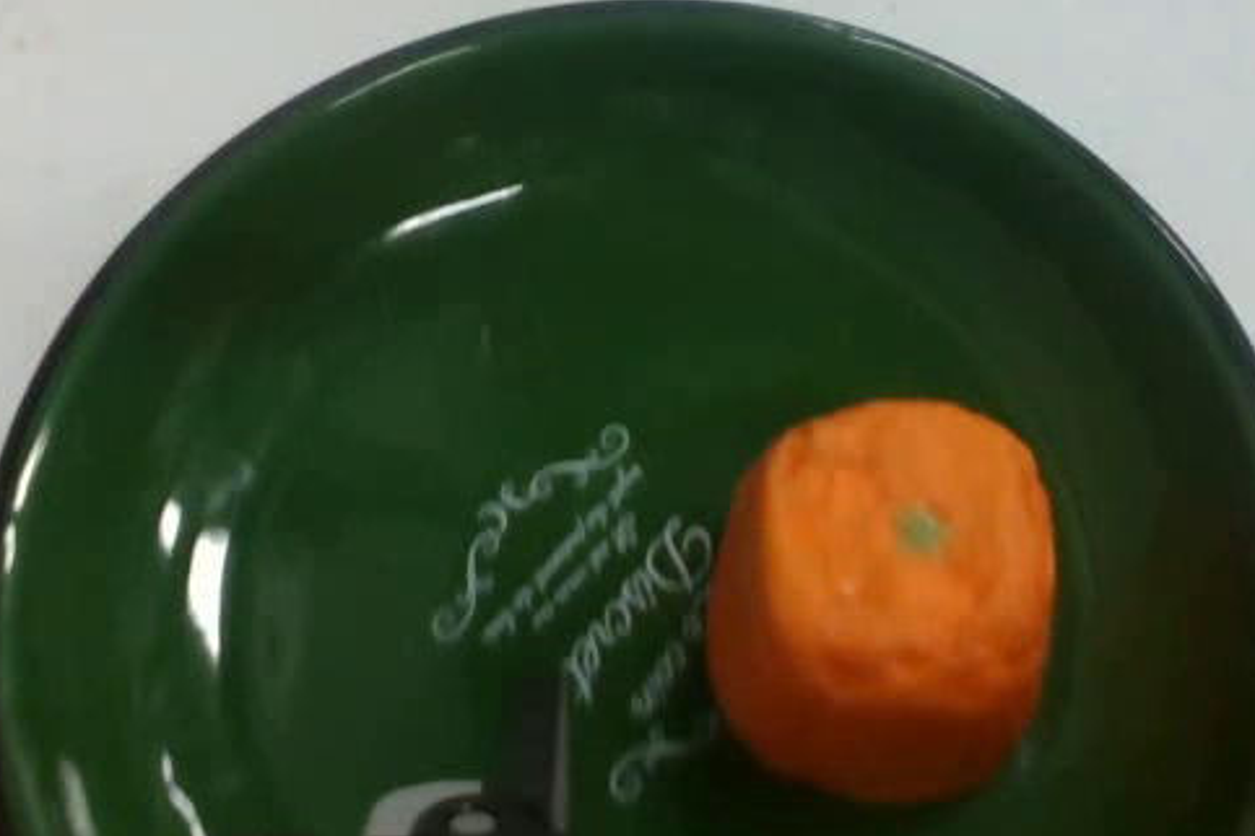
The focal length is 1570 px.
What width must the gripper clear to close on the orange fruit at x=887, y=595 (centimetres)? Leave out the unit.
5.4
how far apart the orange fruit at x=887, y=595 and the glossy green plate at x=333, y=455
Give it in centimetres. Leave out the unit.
11.5
